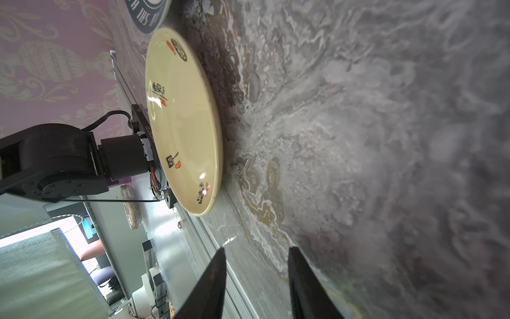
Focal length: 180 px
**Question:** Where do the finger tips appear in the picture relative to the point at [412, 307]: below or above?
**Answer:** Above

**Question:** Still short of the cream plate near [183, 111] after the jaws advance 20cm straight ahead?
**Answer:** Nope

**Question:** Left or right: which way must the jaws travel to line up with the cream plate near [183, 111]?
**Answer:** Left

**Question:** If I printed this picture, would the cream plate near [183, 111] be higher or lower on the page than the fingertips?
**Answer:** Higher

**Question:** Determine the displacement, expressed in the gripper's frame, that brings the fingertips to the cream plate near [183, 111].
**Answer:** 6.9cm left, 4.5cm up, 11.3cm forward

